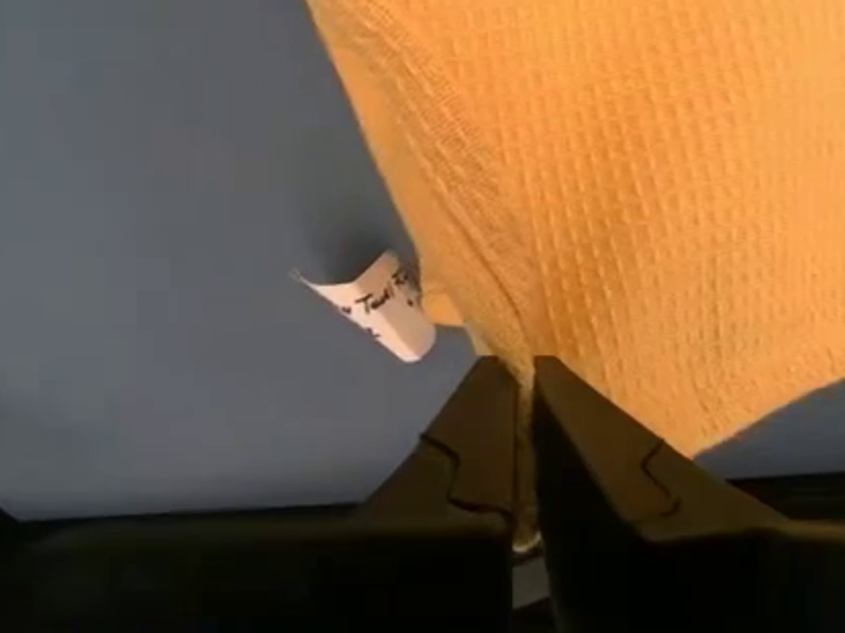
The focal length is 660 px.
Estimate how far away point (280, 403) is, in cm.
23.3
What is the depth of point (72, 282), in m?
0.232
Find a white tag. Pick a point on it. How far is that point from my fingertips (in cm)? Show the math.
Where the fingertips would meet: pixel (530, 382), depth: about 10.9 cm
White tag: pixel (372, 309), depth: about 19.5 cm
Forward = object depth - fingertip depth = 19.5 - 10.9 = 8.6 cm
Right of the fingertips: about -3.9 cm
Down from the fingertips: about -0.7 cm
Total distance = sqrt(forward^2 + right^2 + down^2) = sqrt(8.6^2 + (-3.9)^2 + (-0.7)^2) = 9.5 cm
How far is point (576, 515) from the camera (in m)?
0.076
